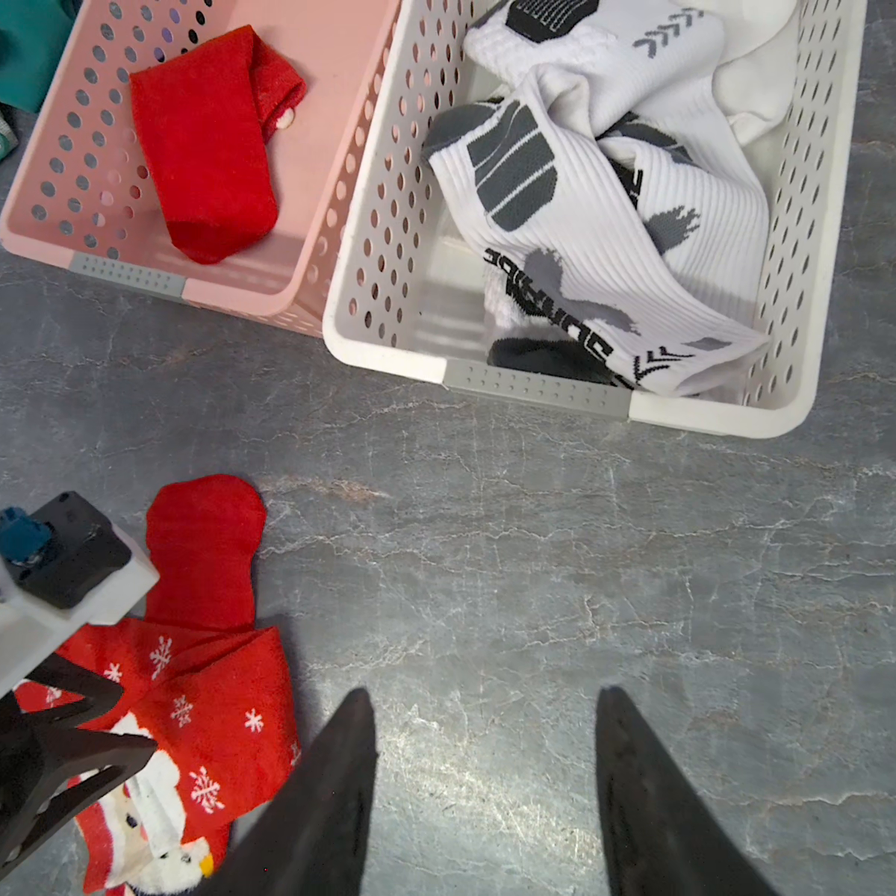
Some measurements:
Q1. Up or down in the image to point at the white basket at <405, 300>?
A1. up

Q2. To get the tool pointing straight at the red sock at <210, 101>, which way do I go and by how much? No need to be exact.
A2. left: 19 centimetres, then up: 13 centimetres

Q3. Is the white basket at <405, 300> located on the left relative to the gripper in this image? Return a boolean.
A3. true

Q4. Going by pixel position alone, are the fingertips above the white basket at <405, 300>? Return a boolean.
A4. false

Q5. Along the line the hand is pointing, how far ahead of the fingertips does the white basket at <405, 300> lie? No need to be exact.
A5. 24 centimetres

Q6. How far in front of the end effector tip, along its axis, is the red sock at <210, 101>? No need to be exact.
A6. 34 centimetres

